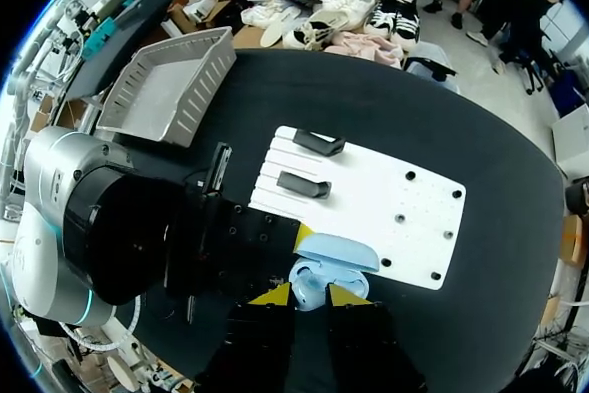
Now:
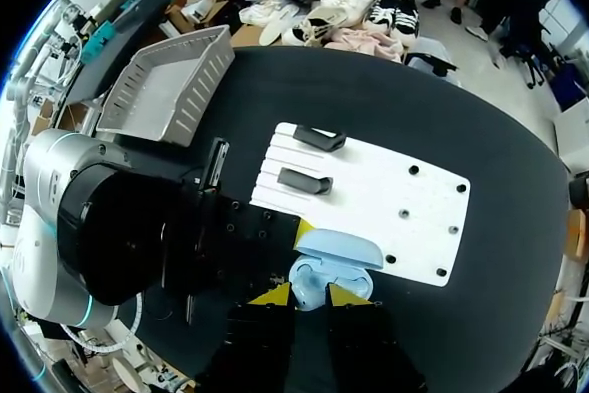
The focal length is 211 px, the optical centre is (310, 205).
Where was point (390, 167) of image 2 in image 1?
[387, 172]
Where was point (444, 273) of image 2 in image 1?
[438, 277]
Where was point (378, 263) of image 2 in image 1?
[374, 266]
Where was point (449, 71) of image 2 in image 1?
[448, 76]
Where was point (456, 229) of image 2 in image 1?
[451, 234]
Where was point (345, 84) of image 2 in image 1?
[345, 89]
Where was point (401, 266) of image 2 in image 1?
[396, 269]
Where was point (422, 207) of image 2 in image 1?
[418, 212]
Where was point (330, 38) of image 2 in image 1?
[331, 41]
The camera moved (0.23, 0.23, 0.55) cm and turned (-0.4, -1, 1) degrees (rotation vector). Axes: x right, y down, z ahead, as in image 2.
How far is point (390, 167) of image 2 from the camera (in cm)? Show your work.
Match in image 1: (387, 172)
Lens distortion: small
With the camera's turn undone = (387, 172) rotated by (0.4, 1, -1) degrees = (391, 169)
Disparity in y = 169 - 167 = 2 px, too small to triangulate
Estimated depth ≈ 26.4 cm
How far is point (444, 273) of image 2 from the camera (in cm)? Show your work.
Match in image 1: (438, 277)
Lens distortion: too large to triangulate
Estimated depth ≈ 23.4 cm
